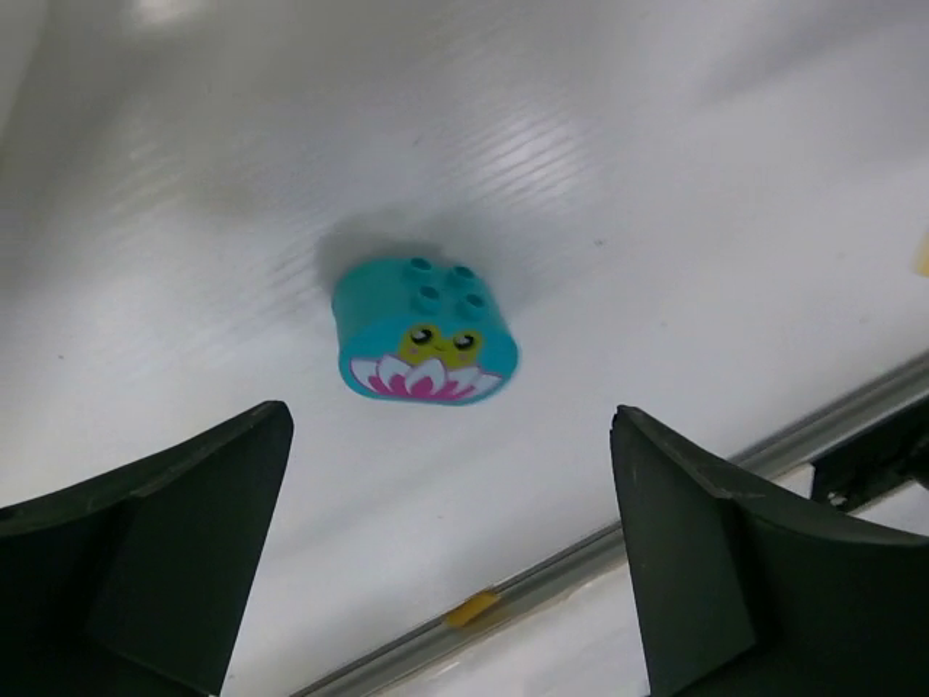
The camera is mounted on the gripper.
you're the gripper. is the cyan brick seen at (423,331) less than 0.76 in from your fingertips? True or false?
false
